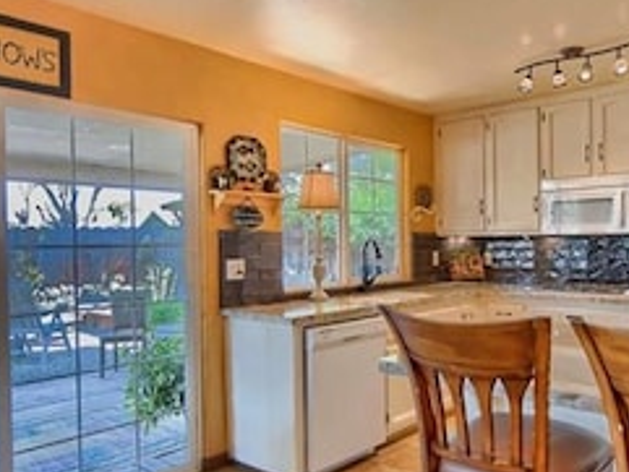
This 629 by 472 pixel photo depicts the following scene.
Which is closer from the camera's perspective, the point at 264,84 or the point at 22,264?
the point at 22,264

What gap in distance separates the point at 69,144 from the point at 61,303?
0.75m

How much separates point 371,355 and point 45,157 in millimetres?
1947

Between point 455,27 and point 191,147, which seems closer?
point 455,27

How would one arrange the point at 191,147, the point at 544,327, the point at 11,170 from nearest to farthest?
the point at 544,327 → the point at 11,170 → the point at 191,147

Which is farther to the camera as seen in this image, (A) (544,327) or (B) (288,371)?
(B) (288,371)

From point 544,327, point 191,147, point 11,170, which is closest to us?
point 544,327

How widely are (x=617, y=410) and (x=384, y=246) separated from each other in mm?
3446

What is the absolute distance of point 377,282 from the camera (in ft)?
14.0

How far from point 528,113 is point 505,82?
1.68 feet

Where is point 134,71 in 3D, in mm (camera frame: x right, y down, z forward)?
(-838, -815, 3089)

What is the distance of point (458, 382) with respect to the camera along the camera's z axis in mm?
1280

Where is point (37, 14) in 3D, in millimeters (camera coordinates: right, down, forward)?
(-1154, -967, 2795)

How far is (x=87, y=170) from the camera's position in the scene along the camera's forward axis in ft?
9.97

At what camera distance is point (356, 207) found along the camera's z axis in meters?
4.28

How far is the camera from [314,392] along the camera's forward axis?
306 centimetres

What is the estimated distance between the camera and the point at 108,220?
311cm

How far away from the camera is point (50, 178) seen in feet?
9.64

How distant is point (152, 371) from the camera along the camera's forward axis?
3257 mm

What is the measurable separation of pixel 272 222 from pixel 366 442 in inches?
56.1

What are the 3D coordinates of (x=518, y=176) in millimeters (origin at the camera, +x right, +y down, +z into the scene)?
(1582, -450, 4161)

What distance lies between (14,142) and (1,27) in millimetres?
477

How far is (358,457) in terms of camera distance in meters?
3.32
